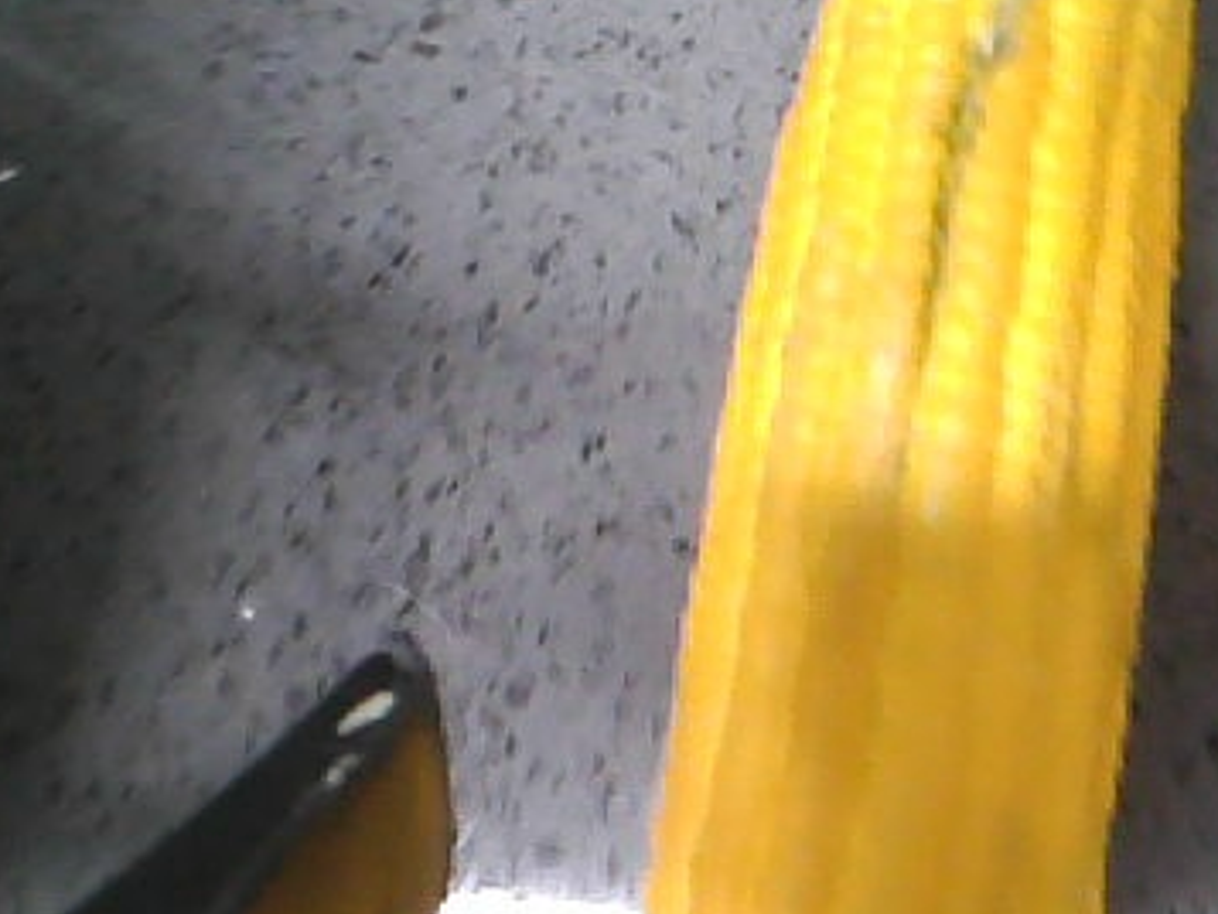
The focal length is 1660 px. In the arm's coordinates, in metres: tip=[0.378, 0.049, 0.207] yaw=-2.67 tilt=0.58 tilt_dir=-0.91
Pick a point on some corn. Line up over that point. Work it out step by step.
Corn: at (933, 489)
Going straight down, the gripper lands at: (909, 732)
Gap right in the image ≈ 0.004 m
Gap up in the image ≈ 0.023 m
Image right, in the arm's axes = (cos(yaw), sin(yaw)) = (cos(-2.67), sin(-2.67)) = (-0.891, -0.454)
Image up, in the arm's axes = (-sin(yaw), cos(yaw)) = (0.454, -0.891)
Move = gap right × image right + gap up × image up = 0.004 × (-0.891, -0.454) + 0.023 × (0.454, -0.891) = (0.007, -0.022) m
Target = tip + move = (0.378, 0.049) + (0.007, -0.022) = (0.385, 0.027) m
Length of the move = √(0.007² + (-0.022)²) = 0.023 m
Already lined up (within 0.02 m)? 0.023 ≥ 0.02, so no
